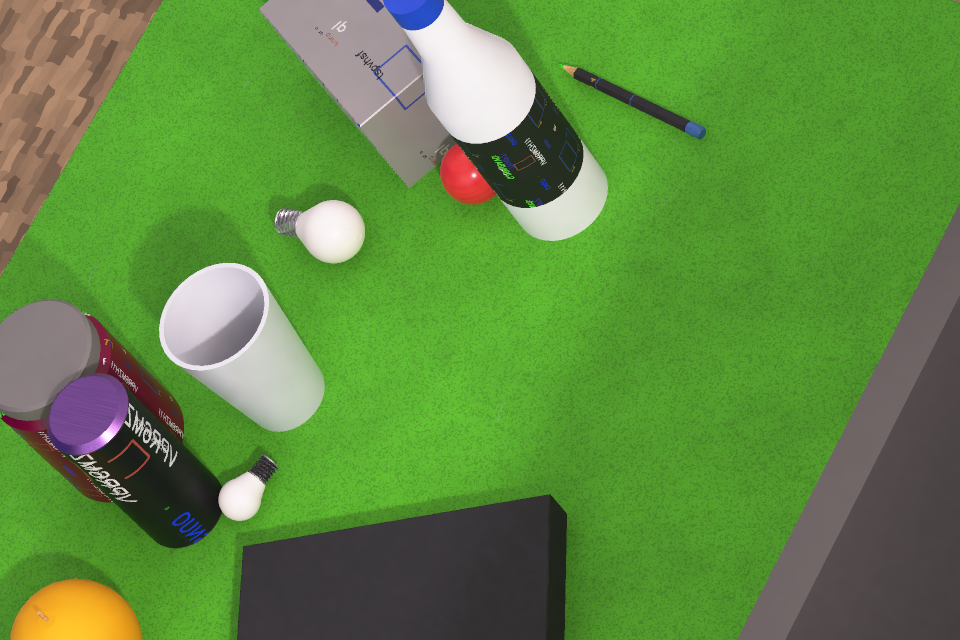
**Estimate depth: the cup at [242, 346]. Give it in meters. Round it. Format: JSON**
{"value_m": 2.4}

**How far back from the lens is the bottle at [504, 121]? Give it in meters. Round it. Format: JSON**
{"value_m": 2.3}

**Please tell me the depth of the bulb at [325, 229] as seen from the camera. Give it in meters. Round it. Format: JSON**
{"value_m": 2.4}

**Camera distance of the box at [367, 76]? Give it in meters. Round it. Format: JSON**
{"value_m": 2.4}

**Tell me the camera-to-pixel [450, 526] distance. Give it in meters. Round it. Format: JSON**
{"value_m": 2.3}

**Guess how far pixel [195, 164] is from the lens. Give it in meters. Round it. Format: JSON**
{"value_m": 2.5}

